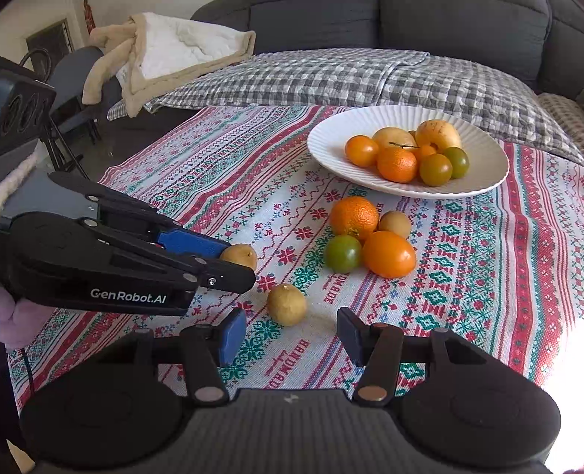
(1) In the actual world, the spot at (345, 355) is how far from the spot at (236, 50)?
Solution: Estimated: 121.5cm.
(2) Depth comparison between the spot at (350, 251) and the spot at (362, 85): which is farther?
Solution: It would be the spot at (362, 85).
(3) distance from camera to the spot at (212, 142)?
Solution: Maybe 40.4cm.
